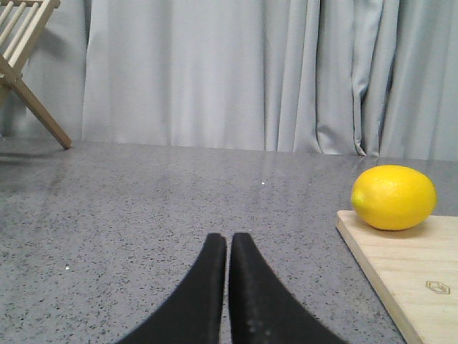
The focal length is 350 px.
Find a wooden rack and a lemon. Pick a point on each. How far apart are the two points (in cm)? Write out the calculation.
Wooden rack: pixel (33, 102), depth ≈ 54.9 cm
Lemon: pixel (393, 197), depth ≈ 33.3 cm
Offset across the image ≈ 47.2 cm
Depth offset = 54.9 − 33.3 = 21.6 cm
Distance = √(offset across the image² + depth offset²) = √(47.2² + 21.6²) = 51.9 cm
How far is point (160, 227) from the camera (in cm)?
38.7
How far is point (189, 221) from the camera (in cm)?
40.4
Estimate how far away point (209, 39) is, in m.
0.688
